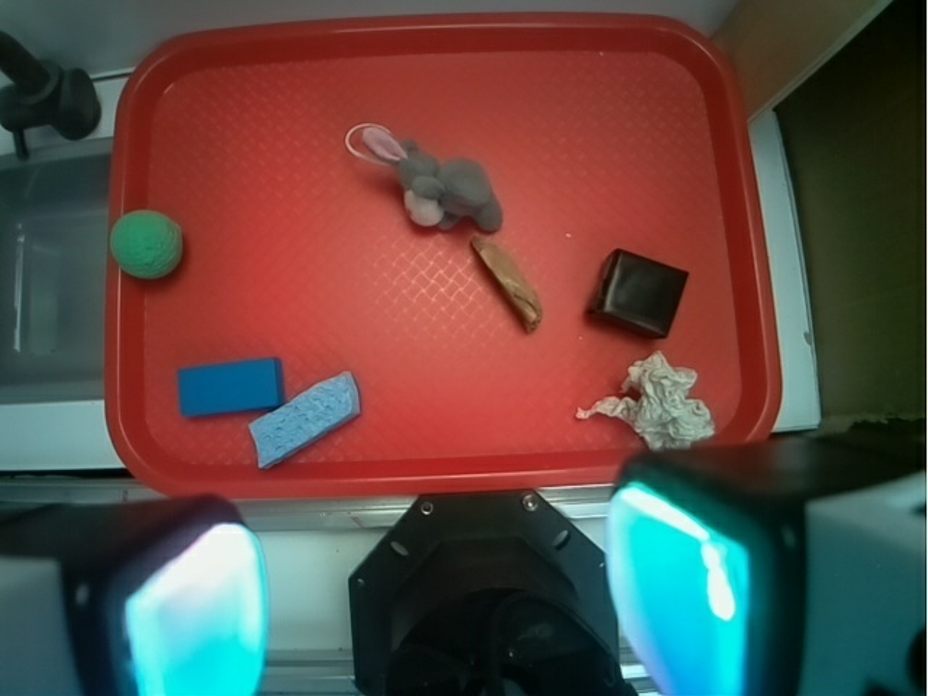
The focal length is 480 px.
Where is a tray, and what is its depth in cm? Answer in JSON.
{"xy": [435, 87], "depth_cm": 30.8}
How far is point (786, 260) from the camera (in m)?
0.305
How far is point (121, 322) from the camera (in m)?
0.283
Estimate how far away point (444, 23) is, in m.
0.298
